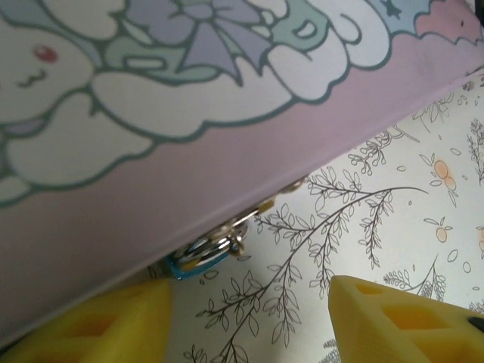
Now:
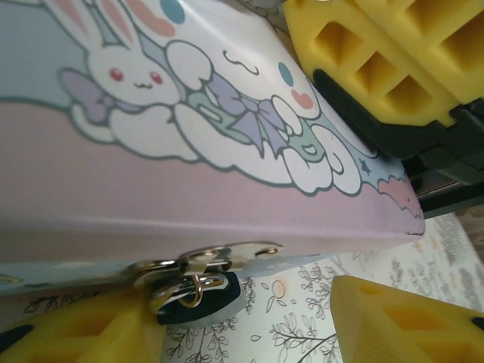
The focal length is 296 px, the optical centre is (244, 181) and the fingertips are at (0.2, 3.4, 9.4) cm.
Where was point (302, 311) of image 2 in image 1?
[345, 167]
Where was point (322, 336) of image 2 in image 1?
[368, 190]
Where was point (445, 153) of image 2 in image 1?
out of view
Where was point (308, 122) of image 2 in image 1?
out of view
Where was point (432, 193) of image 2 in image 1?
out of view
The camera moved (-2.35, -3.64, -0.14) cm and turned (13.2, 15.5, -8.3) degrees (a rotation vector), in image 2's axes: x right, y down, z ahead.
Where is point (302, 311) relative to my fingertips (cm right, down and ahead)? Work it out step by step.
In image 1: (345, 167)
Lens distortion: small
With the camera's turn undone = (345, 167) rotated by (-13.2, -15.5, 8.3) degrees = (258, 244)
Parallax in y = 244 − 311 = -67 px
Pixels from centre = 244 − 181 = 63 px
Depth = (focal length × move down − pixels from centre × move ahead) / parallax = (296 × (-3.64) − 63 × (-0.14)) / (-67) = (-1077.44 − (-8.82)) / (-67) = -1068.62 / (-67) = 15.9 cm
Right of the camera = (x − centre x) × depth / focal length = (302 − 244) × 15.9 / 296 = 3.1 cm
Down from the camera = (y − centre y) × depth / focal length = (311 − 181) × 15.9 / 296 = 7.0 cm
Offset = (right, down, depth) − fingertips = (3.1, 7.0, 15.9) − (0.2, 3.4, 9.4) = (2.9, 3.6, 6.5) cm
Is that point where the fingertips would close? no
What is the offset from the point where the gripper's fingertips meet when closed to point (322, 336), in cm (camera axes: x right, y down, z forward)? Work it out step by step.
In image 1: (368, 190)
Lens distortion: small
With the camera's turn undone = (368, 190) rotated by (-13.2, -15.5, 8.3) degrees = (277, 269)
Parallax in y = 269 − 336 = -67 px
Pixels from centre = 269 − 181 = 88 px
Depth = (focal length × move down − pixels from centre × move ahead) / parallax = (296 × (-3.64) − 88 × (-0.14)) / (-67) = (-1077.44 − (-12.32)) / (-67) = -1065.12 / (-67) = 15.9 cm
Right of the camera = (x − centre x) × depth / focal length = (322 − 244) × 15.9 / 296 = 4.2 cm
Down from the camera = (y − centre y) × depth / focal length = (336 − 181) × 15.9 / 296 = 8.3 cm
Offset = (right, down, depth) − fingertips = (4.2, 8.3, 15.9) − (0.2, 3.4, 9.4) = (4.0, 4.9, 6.5) cm
Is that point where the fingertips would close? no
